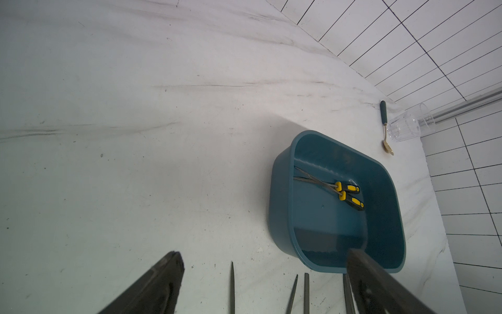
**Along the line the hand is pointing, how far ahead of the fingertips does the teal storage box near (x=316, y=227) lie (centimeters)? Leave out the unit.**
14.5

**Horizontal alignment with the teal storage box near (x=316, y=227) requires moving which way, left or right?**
right

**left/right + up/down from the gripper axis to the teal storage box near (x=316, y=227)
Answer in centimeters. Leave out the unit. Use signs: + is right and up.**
(9.4, -13.6)

